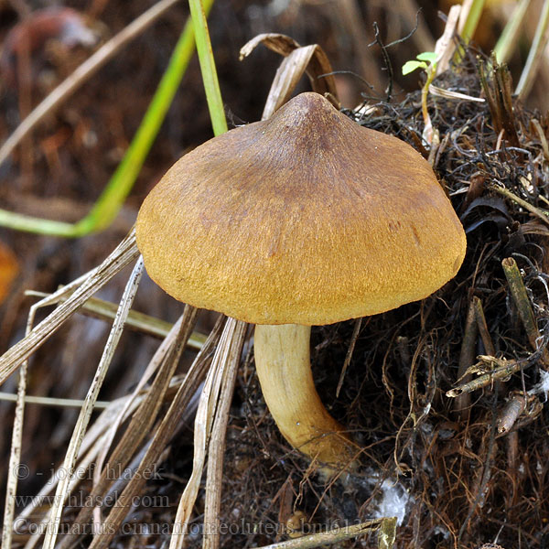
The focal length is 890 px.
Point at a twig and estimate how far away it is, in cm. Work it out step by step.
Position in the image: (467, 359)
Edge pixels: (461, 418), (473, 297)
Size in pixels = sqrt((473 - 461)^2 + (418 - 297)^2) = 122 px
Real size: about 1.7 cm
Depth = focal length * real size / size in pixels = 890 * 1.7 / 122 = 12.4 cm
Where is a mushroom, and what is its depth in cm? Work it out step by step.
Position in the image: (301, 242)
Edge pixels: (285, 436), (315, 93)
Size in pixels = sqrt((315 - 285)^2 + (436 - 93)^2) = 344 px
Real size: about 4.3 cm
Depth = focal length * real size / size in pixels = 890 * 4.3 / 344 = 11.1 cm
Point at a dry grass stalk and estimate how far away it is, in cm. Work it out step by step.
Position in the image: (220, 445)
Edge pixels: (206, 547), (237, 322)
Size in pixels = sqrt((237 - 206)^2 + (547 - 322)^2) = 227 px
Real size: about 3.3 cm
Depth = focal length * real size / size in pixels = 890 * 3.3 / 227 = 12.9 cm
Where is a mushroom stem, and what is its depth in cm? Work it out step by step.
Position in the image: (297, 393)
Edge pixels: (264, 326), (332, 465)
Size in pixels = sqrt((332 - 264)^2 + (465 - 326)^2) = 155 px
Real size: about 2.3 cm
Depth = focal length * real size / size in pixels = 890 * 2.3 / 155 = 13.2 cm
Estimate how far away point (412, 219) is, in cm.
11.1
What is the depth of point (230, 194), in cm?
11.2
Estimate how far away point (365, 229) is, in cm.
10.9
